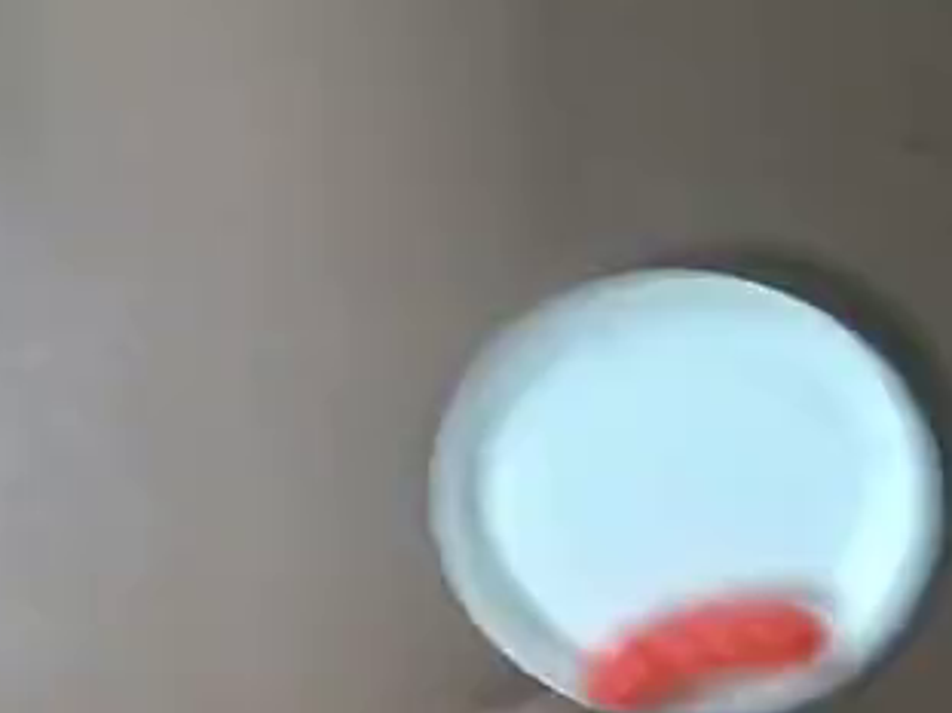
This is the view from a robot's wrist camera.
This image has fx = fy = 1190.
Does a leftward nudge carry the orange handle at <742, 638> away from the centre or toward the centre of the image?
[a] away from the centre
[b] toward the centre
b
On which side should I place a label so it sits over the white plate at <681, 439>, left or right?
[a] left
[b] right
b
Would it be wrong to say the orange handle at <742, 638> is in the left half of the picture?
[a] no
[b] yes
b
